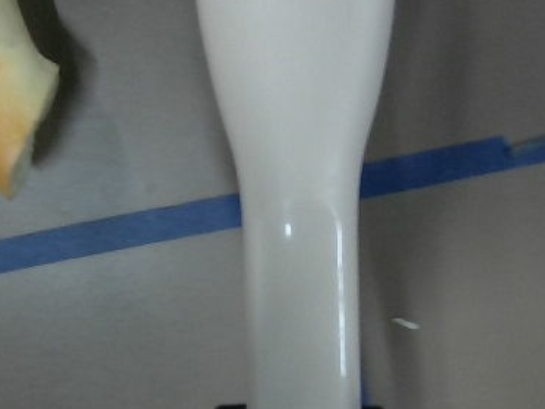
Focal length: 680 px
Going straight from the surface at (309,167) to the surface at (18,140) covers 7.5 cm.
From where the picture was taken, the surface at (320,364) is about 13.4 cm away.
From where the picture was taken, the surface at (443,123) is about 18.1 cm away.
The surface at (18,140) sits 16.0 cm from the camera.
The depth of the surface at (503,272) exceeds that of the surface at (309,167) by 6.7 cm.
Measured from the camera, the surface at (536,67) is 17.7 cm away.
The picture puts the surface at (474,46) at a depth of 17.5 cm.
